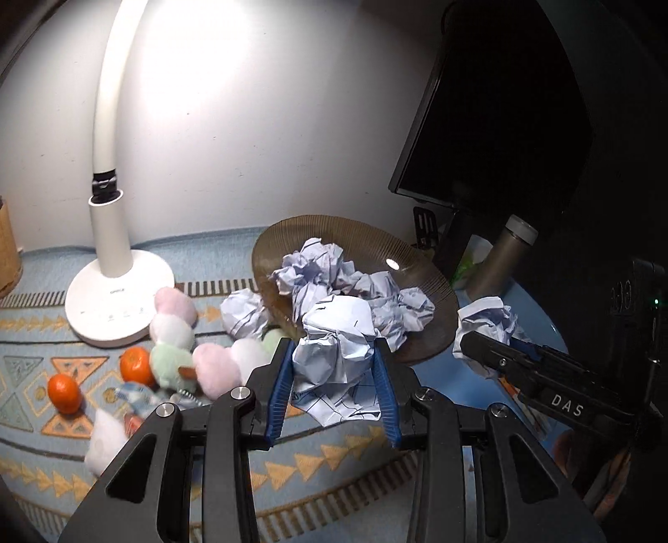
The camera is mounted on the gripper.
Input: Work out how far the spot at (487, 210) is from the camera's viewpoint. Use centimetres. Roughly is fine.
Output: 41
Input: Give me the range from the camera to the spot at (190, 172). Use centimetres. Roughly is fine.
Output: 28
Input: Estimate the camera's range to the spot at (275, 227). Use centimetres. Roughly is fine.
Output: 33
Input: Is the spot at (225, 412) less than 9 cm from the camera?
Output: Yes
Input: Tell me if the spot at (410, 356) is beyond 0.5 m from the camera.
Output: No
